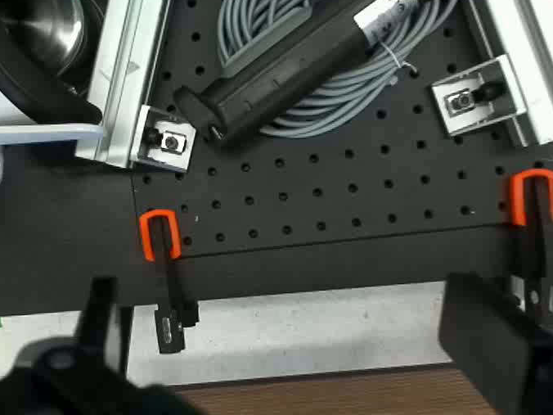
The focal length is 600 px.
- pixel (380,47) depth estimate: 447 mm
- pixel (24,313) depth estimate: 478 mm
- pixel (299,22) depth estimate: 413 mm
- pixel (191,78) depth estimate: 459 mm
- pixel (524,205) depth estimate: 458 mm
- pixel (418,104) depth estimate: 468 mm
